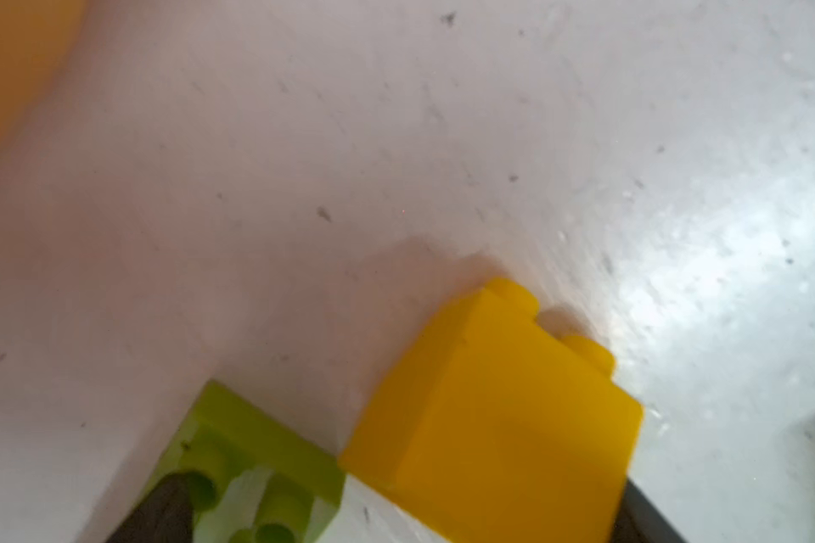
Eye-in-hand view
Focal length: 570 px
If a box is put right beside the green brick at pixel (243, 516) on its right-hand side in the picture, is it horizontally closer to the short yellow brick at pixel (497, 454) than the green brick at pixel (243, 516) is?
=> yes
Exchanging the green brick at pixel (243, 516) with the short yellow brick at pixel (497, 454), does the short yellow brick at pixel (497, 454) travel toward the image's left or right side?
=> left
